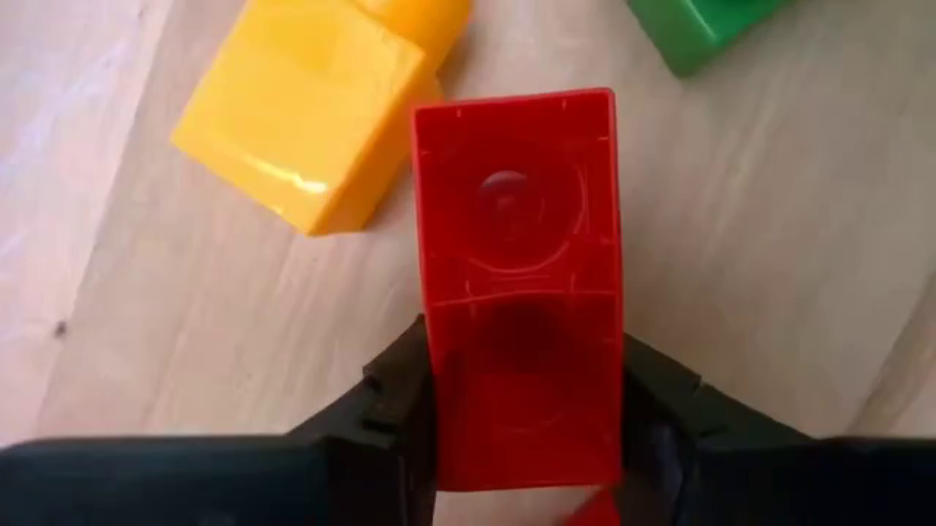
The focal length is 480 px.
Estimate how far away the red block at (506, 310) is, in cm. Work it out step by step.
Physical span ≈ 3.1 cm
Opposite edges: (424, 313), (622, 306)
Span in the image = √((622 - 424)² + (313 - 306)²) = 198 px
Depth = focal length × physical span / span in the image = 480 × 3.1 / 198 = 7.5 cm
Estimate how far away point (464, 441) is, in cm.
7.8
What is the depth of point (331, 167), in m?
0.083
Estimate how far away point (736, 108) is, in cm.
10.5
